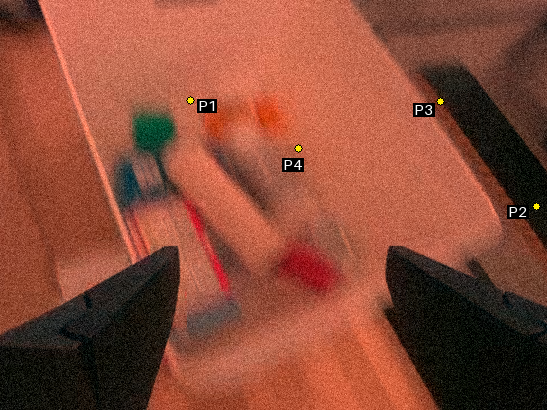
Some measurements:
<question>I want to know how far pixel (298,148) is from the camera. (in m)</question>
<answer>about 0.524m</answer>
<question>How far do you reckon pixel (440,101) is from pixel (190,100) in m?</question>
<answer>about 1.962m</answer>
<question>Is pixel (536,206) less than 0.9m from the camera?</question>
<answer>no</answer>
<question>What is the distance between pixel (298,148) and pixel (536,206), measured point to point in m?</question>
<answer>about 1.966m</answer>
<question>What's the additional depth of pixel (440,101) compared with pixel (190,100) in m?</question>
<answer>about 1.594m</answer>
